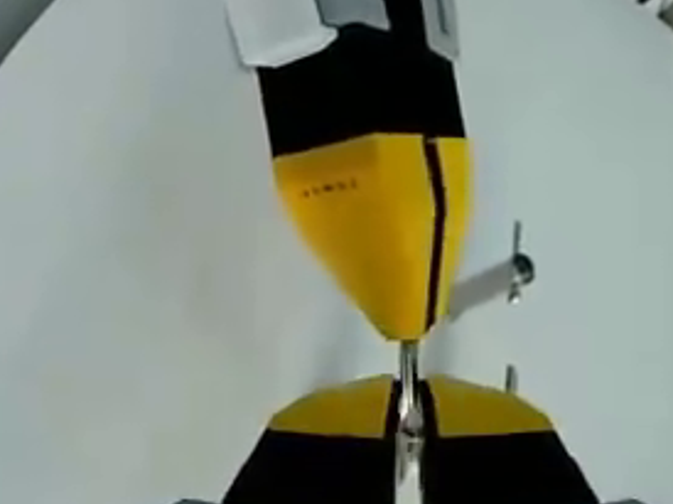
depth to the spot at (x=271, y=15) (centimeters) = 8.4
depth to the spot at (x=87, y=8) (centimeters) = 23.2
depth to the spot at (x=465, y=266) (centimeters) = 26.9
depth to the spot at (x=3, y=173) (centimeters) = 19.4
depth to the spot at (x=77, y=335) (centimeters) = 19.0
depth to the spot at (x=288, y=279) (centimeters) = 23.2
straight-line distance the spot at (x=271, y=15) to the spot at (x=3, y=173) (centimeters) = 17.5
